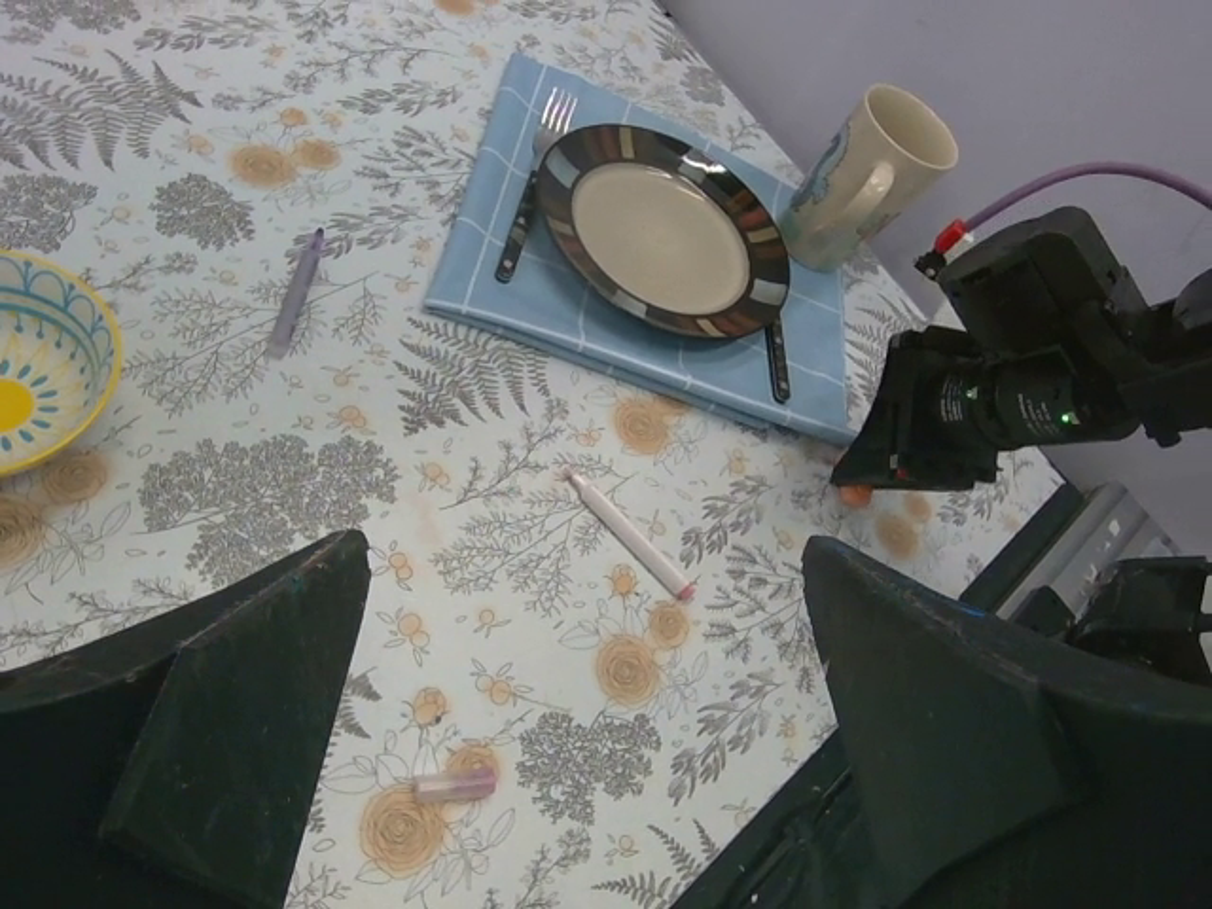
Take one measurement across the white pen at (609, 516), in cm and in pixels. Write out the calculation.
True size ≈ 11.2 cm
Endpoints: (565, 472), (691, 598)
Apparent size = √((691 − 565)² + (598 − 472)²) = 178 px
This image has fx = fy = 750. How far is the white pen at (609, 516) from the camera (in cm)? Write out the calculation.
Distance from the camera = focal length × true size / apparent size = 750 × 11.2 / 178 = 47.2 cm
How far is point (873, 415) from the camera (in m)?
0.52
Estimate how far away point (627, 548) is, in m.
0.47
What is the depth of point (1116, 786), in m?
0.06
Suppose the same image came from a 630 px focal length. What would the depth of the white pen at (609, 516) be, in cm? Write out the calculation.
Distance from the camera = focal length × true size / apparent size = 630 × 11.2 / 178 = 39.6 cm
